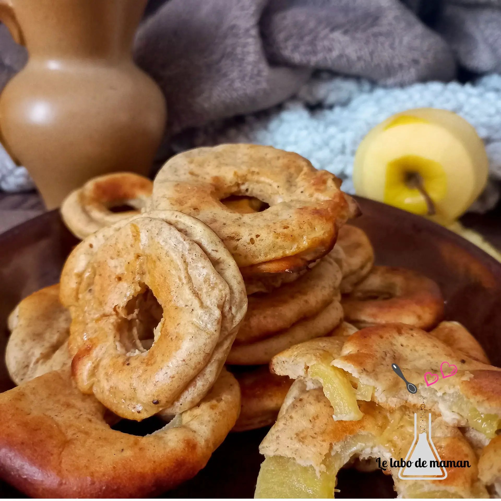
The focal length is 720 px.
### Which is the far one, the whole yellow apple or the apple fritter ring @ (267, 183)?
The whole yellow apple.

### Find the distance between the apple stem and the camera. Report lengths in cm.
Approximately 39.5 cm.

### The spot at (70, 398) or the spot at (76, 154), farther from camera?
The spot at (76, 154).

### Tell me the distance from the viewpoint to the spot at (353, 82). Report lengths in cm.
Approximately 45.9 cm.

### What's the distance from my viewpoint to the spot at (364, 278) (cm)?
Approximately 32.0 cm.

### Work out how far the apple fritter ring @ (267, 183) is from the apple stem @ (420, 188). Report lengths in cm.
Approximately 13.3 cm.

